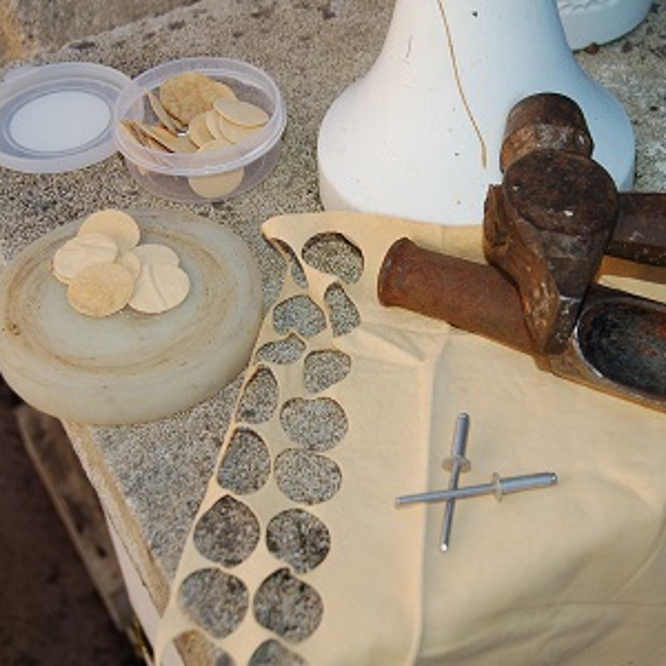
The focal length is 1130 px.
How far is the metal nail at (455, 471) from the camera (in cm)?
31.1
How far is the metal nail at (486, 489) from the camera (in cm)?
30.4
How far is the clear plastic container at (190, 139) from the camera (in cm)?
41.2
